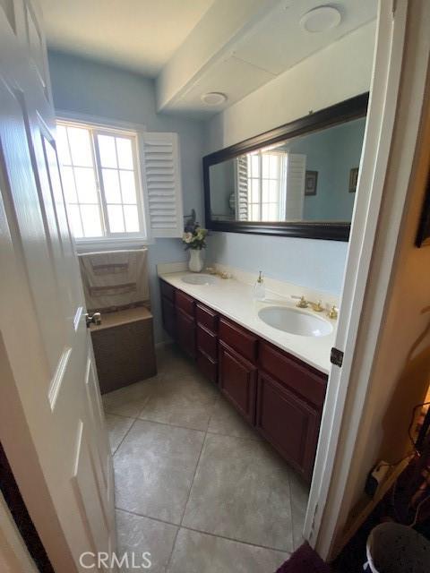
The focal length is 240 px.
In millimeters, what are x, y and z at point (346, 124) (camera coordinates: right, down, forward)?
(690, -855, 1277)

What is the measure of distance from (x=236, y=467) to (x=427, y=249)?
145 cm

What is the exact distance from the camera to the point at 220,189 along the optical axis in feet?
7.55

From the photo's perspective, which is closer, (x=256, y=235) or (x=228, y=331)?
(x=228, y=331)

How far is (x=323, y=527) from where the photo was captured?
3.20 ft

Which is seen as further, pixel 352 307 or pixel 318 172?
pixel 318 172

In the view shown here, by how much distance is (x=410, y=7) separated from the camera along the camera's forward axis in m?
0.51

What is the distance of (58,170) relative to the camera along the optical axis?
88 centimetres

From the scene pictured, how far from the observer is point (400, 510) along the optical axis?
1087 mm

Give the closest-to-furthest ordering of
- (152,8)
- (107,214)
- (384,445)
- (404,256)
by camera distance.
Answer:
1. (404,256)
2. (384,445)
3. (152,8)
4. (107,214)

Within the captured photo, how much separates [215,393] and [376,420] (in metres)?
1.34

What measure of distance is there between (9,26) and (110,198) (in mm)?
1907

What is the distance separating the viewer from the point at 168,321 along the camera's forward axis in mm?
2498

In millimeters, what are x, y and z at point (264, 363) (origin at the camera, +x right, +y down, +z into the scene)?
(267, 412, 1306)

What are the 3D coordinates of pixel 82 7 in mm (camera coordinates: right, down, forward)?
(-733, -1549, 1349)

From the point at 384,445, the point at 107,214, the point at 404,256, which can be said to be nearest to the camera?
the point at 404,256

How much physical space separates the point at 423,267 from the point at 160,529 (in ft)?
5.07

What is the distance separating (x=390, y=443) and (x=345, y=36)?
1965 millimetres

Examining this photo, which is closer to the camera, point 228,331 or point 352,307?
point 352,307

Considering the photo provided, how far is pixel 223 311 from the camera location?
1.56 m

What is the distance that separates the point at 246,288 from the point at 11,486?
1765 millimetres

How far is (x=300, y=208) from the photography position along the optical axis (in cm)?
157

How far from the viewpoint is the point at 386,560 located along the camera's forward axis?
2.87ft
